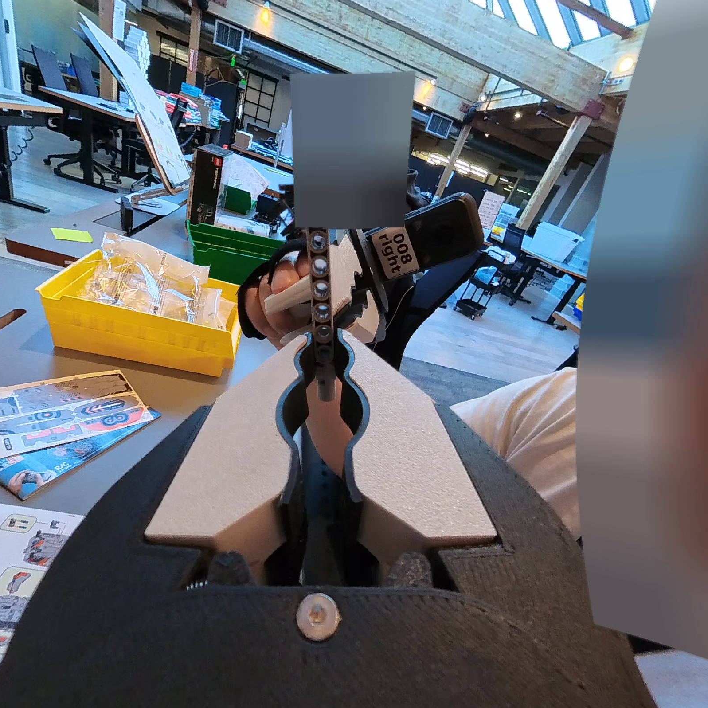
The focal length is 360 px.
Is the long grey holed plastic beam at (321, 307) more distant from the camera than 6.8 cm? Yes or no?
yes
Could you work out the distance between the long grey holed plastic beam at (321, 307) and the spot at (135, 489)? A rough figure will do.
8 cm
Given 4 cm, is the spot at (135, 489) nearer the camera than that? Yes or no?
no
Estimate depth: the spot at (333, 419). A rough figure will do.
44 cm
